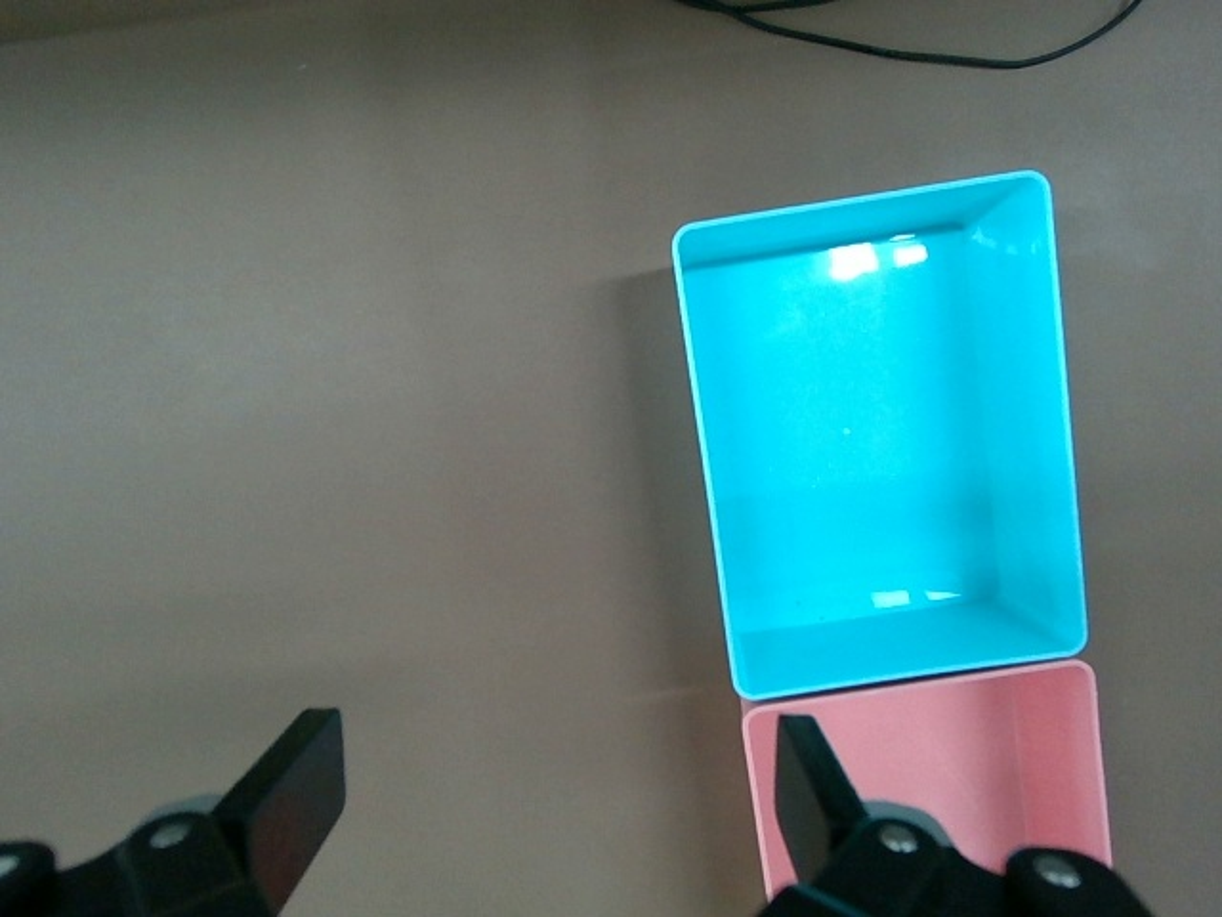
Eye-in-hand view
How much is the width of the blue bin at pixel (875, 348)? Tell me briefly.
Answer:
Roughly 25.1 centimetres.
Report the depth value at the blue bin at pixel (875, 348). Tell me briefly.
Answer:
Its depth is about 57.0 centimetres.
